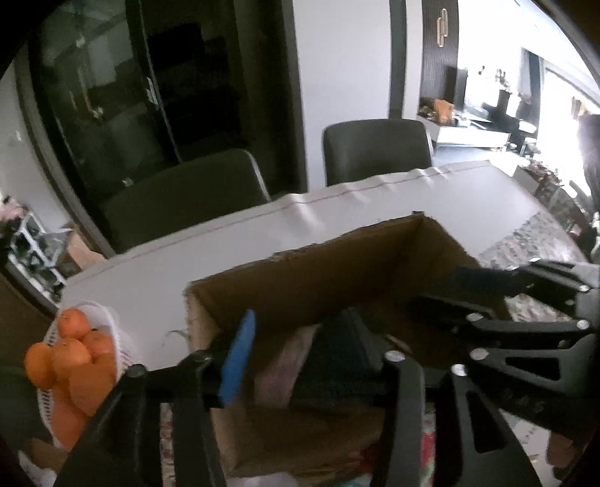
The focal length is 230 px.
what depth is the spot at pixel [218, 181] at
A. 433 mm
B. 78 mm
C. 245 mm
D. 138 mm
A

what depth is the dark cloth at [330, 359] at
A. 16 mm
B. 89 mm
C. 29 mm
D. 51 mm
B

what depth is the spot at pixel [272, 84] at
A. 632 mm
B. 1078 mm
B

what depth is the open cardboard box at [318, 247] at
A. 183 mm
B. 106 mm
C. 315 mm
A

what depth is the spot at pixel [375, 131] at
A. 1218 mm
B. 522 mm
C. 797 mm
B

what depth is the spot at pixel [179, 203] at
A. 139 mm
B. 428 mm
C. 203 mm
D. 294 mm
B

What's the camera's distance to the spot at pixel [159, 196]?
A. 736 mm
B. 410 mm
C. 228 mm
B

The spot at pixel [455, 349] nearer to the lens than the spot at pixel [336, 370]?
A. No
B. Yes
A

